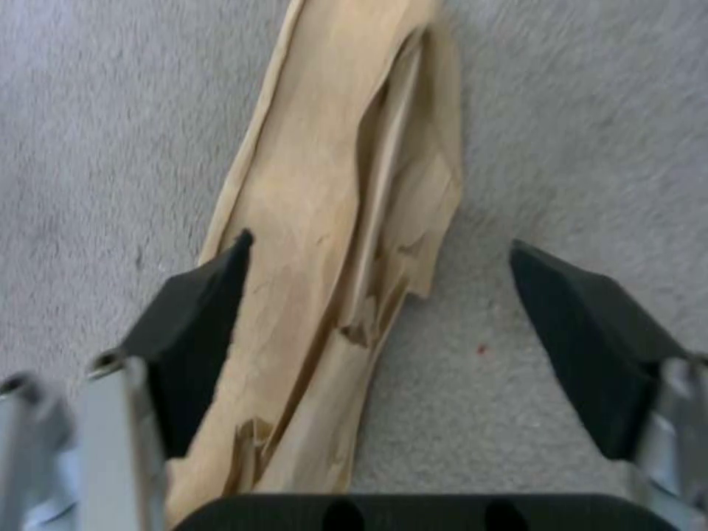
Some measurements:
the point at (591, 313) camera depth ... 0.089 meters
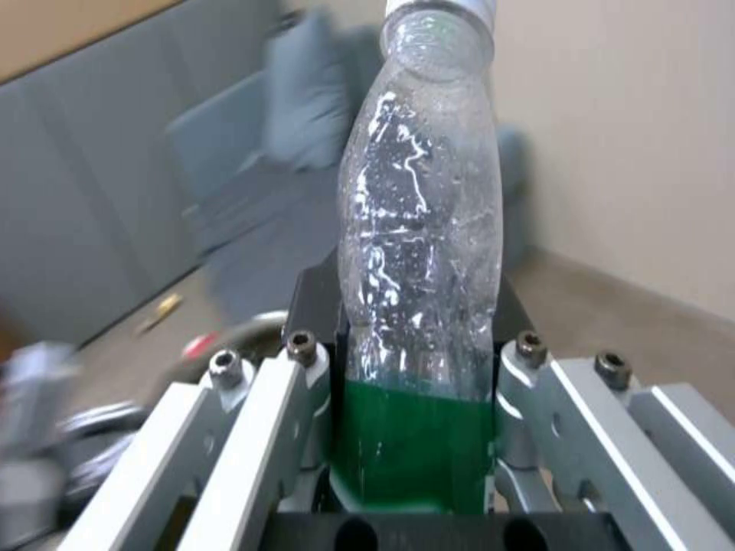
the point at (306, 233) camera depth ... 0.975 meters
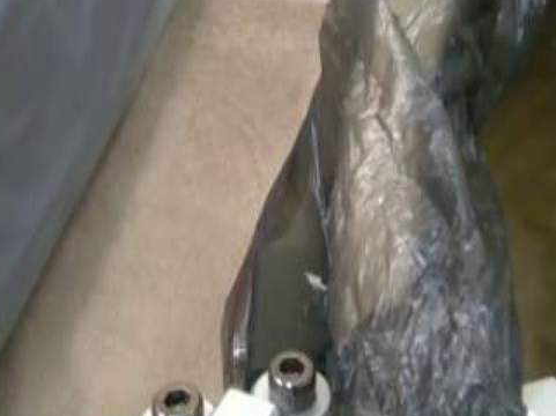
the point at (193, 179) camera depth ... 0.761 meters
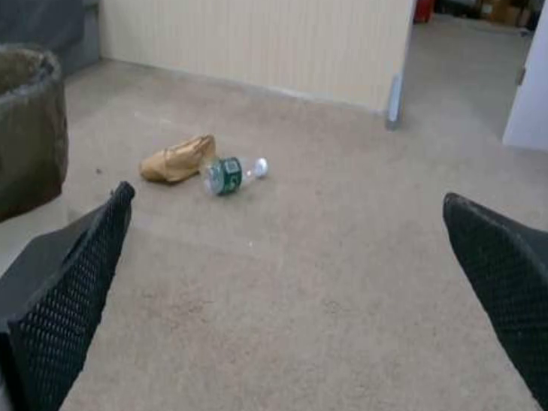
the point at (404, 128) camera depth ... 1.316 meters
